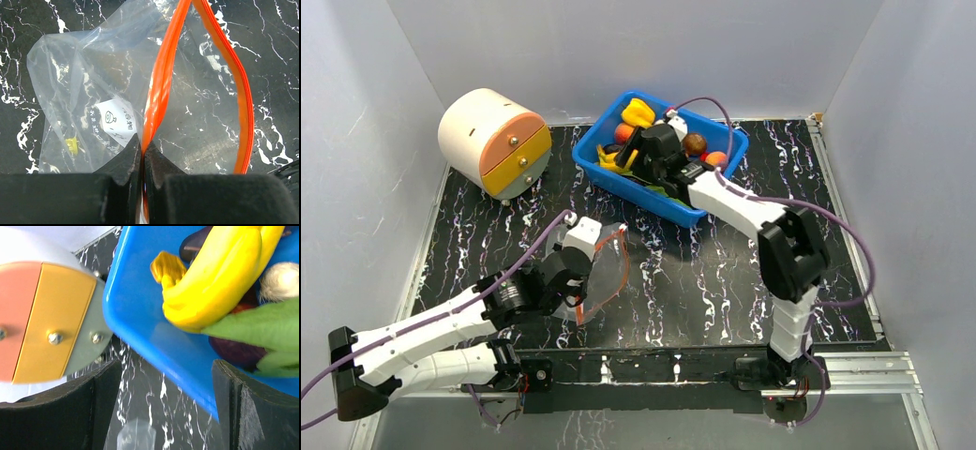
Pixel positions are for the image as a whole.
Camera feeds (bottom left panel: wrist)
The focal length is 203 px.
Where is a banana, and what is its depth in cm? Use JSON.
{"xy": [217, 272], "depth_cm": 17.0}
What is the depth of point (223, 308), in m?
0.19
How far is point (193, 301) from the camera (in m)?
0.19
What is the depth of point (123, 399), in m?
0.43
